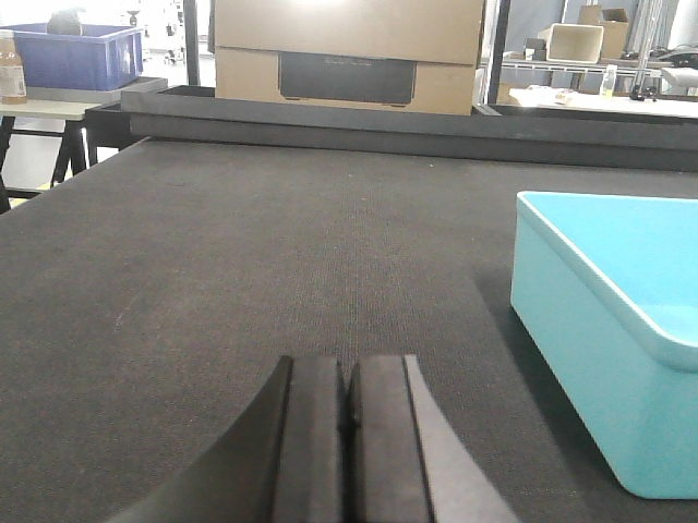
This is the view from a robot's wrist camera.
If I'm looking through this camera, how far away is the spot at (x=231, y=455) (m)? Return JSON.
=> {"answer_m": 0.079}
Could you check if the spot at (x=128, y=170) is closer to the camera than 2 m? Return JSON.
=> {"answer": true}
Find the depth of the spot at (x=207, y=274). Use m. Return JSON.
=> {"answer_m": 0.500}
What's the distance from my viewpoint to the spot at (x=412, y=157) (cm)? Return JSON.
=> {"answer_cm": 96.4}
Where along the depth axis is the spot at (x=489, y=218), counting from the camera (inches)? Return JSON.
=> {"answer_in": 27.2}
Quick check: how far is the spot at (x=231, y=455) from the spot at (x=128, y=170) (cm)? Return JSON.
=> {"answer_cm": 79.5}
